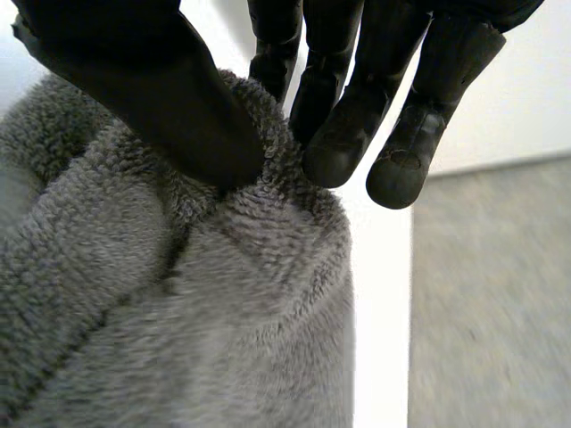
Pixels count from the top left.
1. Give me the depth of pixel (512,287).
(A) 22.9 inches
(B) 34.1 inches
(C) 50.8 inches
A
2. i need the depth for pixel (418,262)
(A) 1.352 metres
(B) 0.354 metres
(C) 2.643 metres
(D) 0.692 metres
D
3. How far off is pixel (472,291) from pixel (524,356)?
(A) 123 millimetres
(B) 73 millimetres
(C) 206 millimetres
A
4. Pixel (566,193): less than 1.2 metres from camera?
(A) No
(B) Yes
B
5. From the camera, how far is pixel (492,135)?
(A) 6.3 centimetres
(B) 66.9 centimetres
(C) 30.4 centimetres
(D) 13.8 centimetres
B
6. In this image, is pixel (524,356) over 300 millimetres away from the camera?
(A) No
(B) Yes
B
